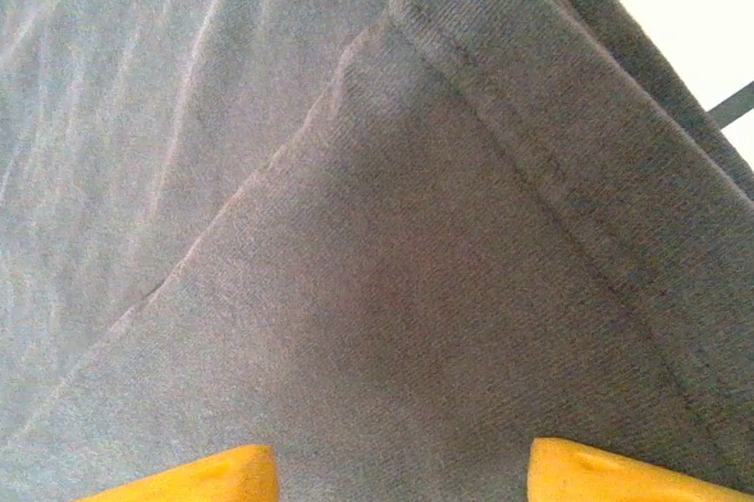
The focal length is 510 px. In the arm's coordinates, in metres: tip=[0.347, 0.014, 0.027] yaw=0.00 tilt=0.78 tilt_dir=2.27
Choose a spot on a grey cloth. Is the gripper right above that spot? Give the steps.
Grey cloth: pixel (365, 226)
Where the gripper would land: (445, 449)
Offset right in the picture ≈ -0.019 m
Offset up in the picture ≈ 0.051 m
Picture right, in the arm's axes = (cos(yaw), sin(yaw)) = (cos(0.00), sin(0.00)) = (1.000, 0.000)
Picture up, in the arm's axes = (-sin(yaw), cos(yaw)) = (0.000, 1.000)
Move = offset right × picture right + offset up × picture up = -0.019 × (1.000, 0.000) + 0.051 × (0.000, 1.000) = (-0.019, 0.051) m
Goal = tip + move = (0.347, 0.014) + (-0.019, 0.051) = (0.328, 0.065) m
Length of the move = √((-0.019)² + 0.051²) = 0.054 m
Lined up (within 0.02 m)? 0.054 ≥ 0.02, so no
